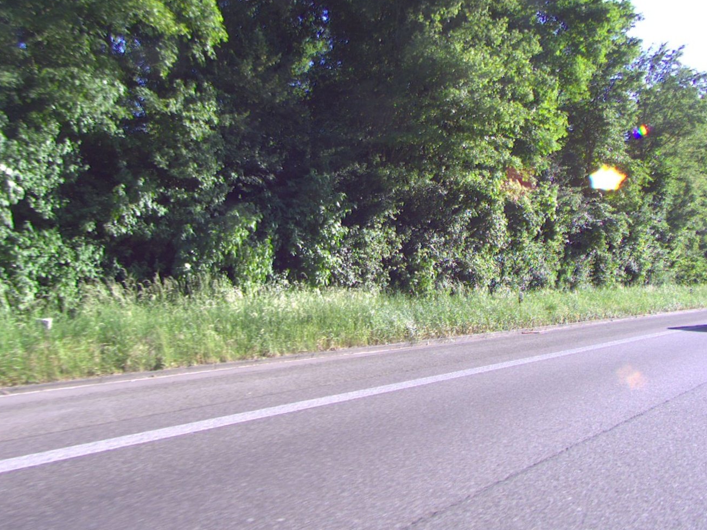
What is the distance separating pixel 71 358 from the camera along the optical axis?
7.40 m

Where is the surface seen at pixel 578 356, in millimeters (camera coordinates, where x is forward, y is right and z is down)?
(11168, 4334, 1735)

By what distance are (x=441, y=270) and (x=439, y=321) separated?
18.6 ft

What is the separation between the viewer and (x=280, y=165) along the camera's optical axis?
592 inches

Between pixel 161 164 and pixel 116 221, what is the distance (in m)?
2.16

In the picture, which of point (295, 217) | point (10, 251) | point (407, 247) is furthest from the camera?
point (407, 247)

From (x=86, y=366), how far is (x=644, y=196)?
35.2m

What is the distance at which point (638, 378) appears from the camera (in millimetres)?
8796

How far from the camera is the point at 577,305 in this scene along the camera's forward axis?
21517 millimetres

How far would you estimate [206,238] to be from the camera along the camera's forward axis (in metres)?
12.0

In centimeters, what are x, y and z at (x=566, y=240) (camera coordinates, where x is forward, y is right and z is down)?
(2997, 1100, -120)

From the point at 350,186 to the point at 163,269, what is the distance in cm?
664

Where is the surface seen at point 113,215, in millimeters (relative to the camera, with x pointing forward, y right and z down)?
(10801, -5046, -1012)

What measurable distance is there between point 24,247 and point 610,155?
31.2 metres

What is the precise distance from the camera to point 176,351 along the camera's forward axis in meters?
8.64

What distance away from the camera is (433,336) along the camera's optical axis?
13.9 metres

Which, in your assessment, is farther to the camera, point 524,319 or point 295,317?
point 524,319

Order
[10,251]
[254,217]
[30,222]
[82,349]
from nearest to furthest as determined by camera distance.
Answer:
[82,349] → [10,251] → [30,222] → [254,217]

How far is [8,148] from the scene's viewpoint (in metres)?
9.03

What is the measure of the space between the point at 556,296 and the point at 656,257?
57.1 ft

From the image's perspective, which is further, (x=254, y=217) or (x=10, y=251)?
(x=254, y=217)

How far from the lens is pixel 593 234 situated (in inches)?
1279

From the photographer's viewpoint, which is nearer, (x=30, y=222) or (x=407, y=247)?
(x=30, y=222)
